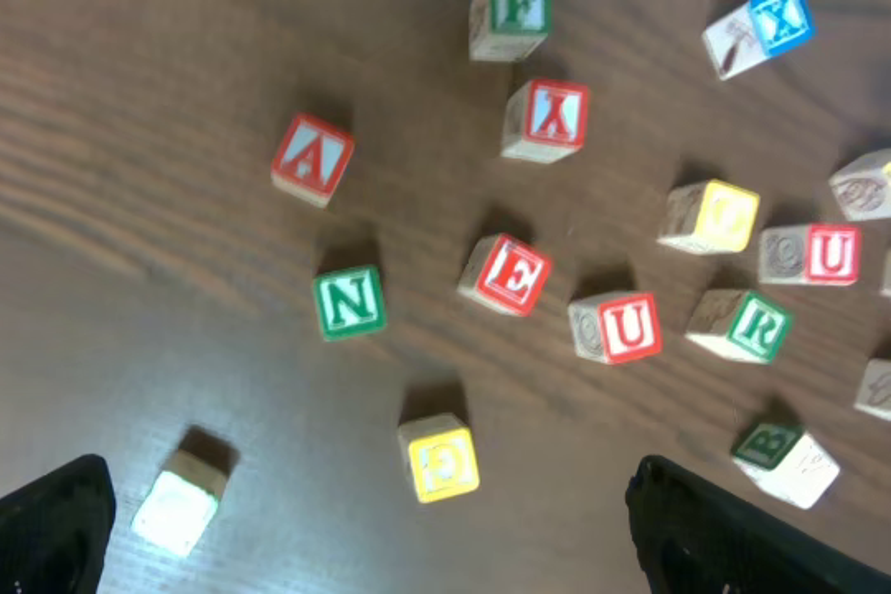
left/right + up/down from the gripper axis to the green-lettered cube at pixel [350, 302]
Move the gripper 0.7 centimeters left and 3.9 centimeters down.

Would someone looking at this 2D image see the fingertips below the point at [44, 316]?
Yep.

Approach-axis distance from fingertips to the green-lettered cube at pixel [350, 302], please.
14.9 centimeters in the pointing direction.

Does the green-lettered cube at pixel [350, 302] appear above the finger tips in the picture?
Yep.

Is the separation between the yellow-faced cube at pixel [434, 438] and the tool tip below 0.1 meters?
nope

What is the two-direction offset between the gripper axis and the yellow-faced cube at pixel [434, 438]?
The alignment correction needed for the yellow-faced cube at pixel [434, 438] in the gripper frame is 3.2 centimeters right and 9.9 centimeters down.

